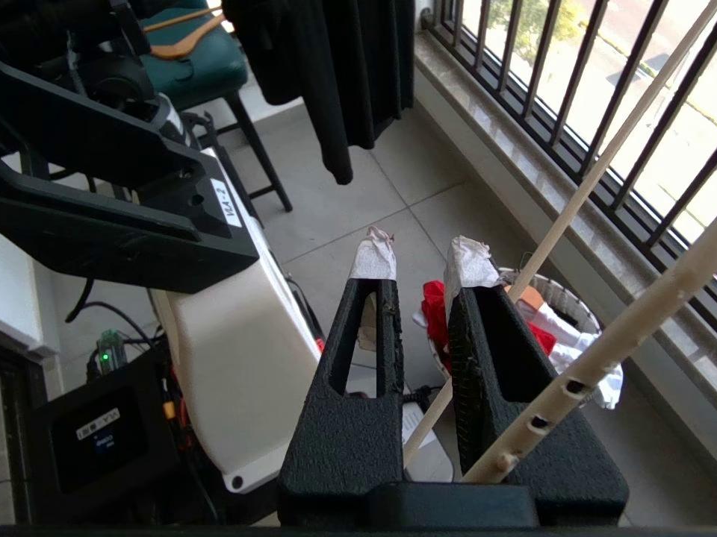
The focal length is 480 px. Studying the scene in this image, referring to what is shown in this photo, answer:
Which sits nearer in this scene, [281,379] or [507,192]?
[281,379]

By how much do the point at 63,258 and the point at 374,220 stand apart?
144.6cm

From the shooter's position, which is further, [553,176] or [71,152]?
[553,176]

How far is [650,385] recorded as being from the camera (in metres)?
1.205

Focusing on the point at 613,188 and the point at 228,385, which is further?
the point at 613,188

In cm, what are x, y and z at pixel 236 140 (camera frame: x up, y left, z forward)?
(49.7, 47.3, 190.8)

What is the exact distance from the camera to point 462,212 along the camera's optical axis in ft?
5.319

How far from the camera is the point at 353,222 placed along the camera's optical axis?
5.437 feet

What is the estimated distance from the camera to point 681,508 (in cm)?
111.1

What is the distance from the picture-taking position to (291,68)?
792 mm

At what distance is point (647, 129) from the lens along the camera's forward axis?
1.002 meters

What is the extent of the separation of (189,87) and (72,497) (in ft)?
3.220

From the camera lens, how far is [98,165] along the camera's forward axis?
28.3cm

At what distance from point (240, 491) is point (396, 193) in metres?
1.356

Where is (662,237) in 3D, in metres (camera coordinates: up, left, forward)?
(0.071, -0.701, 1.083)

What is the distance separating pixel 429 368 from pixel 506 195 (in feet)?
1.902

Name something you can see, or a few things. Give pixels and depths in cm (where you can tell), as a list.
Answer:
- thin off-white hanger (676,278)
- green chair (198,68): 115.3 cm

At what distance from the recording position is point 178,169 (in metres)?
0.305
